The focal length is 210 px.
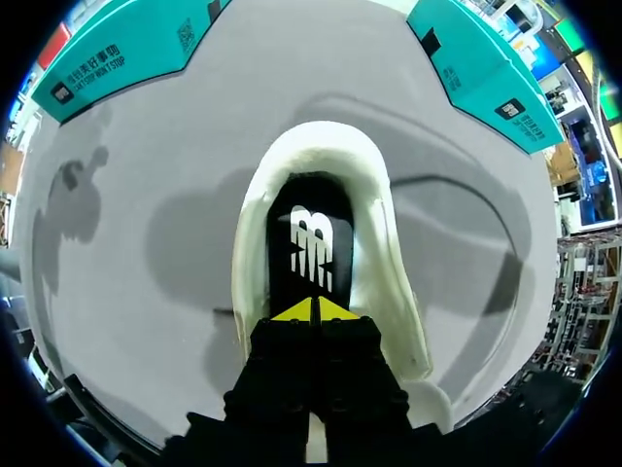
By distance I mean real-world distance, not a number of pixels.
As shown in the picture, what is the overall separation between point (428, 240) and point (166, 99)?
0.350 metres

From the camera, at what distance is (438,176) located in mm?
214

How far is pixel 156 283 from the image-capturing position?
150mm

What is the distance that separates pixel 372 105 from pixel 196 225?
0.749ft

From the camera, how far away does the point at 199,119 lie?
17.3 centimetres

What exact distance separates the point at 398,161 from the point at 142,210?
276 mm

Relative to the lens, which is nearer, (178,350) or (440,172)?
(178,350)

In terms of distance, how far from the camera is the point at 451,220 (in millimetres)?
211

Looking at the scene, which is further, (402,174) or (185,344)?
(402,174)

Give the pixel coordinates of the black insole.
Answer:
[312, 228]

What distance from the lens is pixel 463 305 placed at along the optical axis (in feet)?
0.667

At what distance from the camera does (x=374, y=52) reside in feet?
0.740

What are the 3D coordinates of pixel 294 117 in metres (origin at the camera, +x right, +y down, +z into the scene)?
(-0.021, -0.109, 0.190)

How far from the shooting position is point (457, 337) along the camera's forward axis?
19.8cm

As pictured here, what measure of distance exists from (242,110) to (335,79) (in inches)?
4.64

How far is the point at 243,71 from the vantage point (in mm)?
187

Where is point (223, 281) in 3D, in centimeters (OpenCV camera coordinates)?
(-8.1, 5.0, 16.3)
